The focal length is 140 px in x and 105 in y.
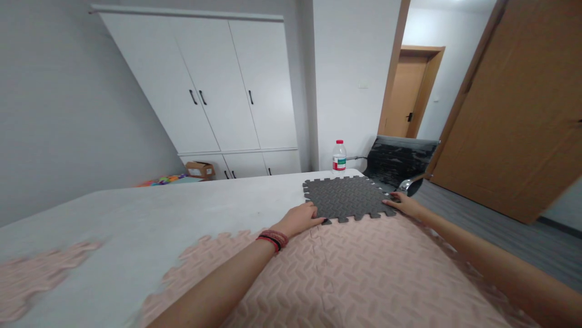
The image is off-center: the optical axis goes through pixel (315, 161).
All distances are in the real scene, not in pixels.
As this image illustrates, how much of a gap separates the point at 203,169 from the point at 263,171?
0.528m

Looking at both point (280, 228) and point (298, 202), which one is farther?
point (298, 202)

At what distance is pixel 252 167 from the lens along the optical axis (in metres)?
1.546

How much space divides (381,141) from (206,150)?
1.610 metres

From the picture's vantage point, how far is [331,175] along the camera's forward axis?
707 mm

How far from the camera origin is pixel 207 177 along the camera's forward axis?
1.355 m

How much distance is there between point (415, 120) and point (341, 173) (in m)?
3.379

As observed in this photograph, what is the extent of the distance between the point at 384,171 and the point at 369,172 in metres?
0.151

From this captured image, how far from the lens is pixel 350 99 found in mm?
1151

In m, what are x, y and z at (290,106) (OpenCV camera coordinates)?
(-0.221, -0.629, 1.230)

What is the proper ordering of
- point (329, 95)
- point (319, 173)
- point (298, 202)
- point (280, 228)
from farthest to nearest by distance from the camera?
point (329, 95) > point (319, 173) > point (298, 202) > point (280, 228)

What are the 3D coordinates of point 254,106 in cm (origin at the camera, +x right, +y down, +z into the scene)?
(-51.5, -61.0, 119.2)

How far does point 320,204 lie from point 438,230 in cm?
30.0

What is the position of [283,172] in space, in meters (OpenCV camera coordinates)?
(-0.363, 0.153, 1.611)

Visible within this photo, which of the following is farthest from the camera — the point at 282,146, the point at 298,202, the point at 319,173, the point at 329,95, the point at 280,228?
the point at 282,146

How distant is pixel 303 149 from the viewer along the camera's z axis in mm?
2183

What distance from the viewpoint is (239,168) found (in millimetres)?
1537

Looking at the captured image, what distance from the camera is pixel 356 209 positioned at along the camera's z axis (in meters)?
0.432

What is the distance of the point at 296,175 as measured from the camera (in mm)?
722

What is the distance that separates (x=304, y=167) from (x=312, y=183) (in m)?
1.736

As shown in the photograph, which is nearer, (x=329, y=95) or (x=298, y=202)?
(x=298, y=202)

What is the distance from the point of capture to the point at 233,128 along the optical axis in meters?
1.275
